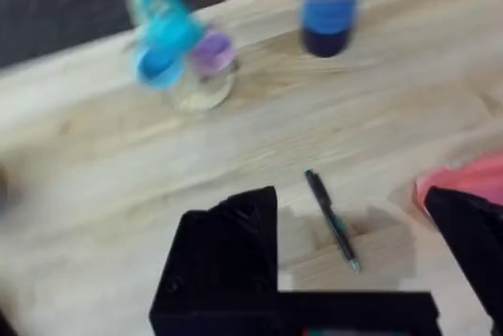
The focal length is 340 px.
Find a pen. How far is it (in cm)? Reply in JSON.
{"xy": [332, 219], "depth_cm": 44.5}
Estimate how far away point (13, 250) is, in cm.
48.2
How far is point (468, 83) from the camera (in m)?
0.476
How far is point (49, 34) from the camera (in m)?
1.457
